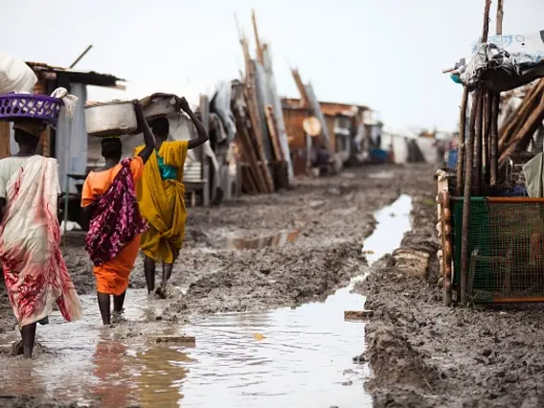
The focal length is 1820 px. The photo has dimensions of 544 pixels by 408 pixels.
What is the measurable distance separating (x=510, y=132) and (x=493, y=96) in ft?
27.4

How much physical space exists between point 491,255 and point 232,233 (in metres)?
15.3

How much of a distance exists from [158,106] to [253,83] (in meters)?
35.2

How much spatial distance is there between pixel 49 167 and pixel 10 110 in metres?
0.46

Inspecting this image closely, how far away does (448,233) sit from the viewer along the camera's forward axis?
15.7 metres

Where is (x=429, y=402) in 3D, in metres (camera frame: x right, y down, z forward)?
(0.85, 1.07, 9.82)

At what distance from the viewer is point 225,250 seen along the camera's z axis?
83.6 feet

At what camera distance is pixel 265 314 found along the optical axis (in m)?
15.9

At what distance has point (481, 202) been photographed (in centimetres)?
1553

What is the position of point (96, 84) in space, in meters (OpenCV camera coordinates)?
(-3.06, -2.08, 31.70)

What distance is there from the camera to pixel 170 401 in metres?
10.4

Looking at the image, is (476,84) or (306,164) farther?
(306,164)

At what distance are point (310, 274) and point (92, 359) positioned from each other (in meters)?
7.77

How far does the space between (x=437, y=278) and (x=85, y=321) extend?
16.1 feet

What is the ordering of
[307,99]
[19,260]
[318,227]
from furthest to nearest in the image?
[307,99] → [318,227] → [19,260]

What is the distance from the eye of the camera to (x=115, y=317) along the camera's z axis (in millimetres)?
14878

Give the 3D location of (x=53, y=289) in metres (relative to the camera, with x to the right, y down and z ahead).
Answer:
(-1.46, 0.57, 12.13)

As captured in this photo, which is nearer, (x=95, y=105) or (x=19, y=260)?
(x=19, y=260)

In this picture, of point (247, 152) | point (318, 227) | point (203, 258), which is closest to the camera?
point (203, 258)

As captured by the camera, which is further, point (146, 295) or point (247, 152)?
point (247, 152)

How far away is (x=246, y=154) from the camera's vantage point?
49955 mm

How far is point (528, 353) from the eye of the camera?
11901 millimetres

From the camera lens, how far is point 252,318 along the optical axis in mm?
15544
